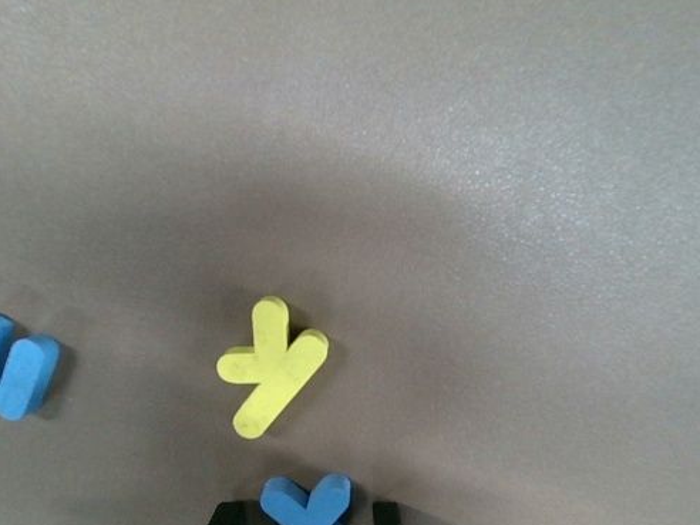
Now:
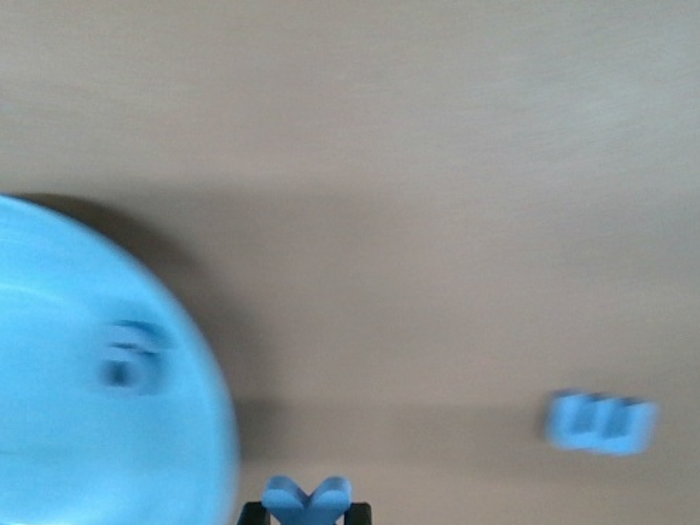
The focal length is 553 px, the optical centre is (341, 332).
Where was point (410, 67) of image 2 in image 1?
out of view
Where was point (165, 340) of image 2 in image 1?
out of view
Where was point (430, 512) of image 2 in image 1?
out of view
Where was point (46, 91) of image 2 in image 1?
out of view
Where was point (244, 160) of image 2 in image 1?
out of view
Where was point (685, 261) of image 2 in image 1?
[146, 136]
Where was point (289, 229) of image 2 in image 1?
out of view
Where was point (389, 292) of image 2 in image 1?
out of view
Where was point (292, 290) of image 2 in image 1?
out of view
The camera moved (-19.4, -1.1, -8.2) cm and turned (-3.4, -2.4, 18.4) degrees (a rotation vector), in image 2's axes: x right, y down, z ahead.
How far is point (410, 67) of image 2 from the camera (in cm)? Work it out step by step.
Match in image 1: out of view, so can't triangulate
Estimated depth ≈ 20.0 cm
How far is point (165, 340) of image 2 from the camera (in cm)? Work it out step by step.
Match in image 1: out of view, so can't triangulate
Estimated depth ≈ 22.2 cm
